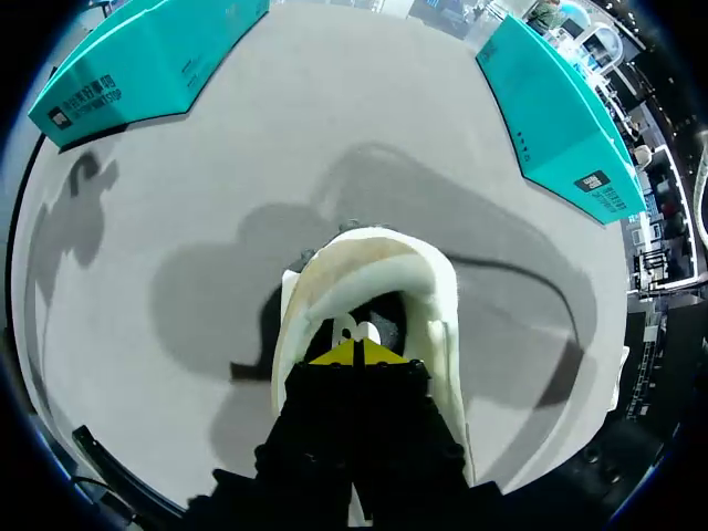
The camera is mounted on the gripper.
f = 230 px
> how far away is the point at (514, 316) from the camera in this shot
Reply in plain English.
Somewhere near 20.2 cm.
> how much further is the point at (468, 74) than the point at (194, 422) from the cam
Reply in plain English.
About 14.5 cm.
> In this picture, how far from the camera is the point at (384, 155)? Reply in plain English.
Roughly 20.0 cm.
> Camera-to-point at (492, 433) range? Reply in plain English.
About 17.6 cm.
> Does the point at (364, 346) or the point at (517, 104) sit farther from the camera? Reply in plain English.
The farther one is the point at (517, 104).
